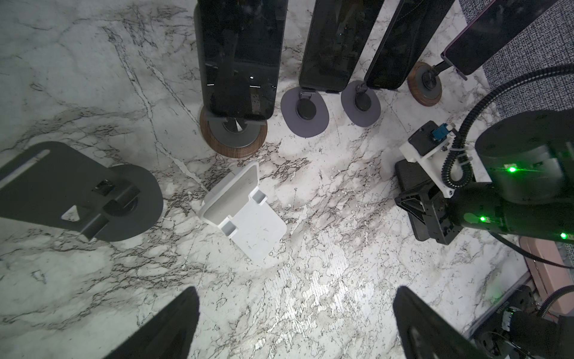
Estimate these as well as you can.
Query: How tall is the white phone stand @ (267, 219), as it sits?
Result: 12.3 centimeters
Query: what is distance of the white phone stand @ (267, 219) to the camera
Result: 28.6 centimeters
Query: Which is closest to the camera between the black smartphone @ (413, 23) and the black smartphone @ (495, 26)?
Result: The black smartphone @ (413, 23)
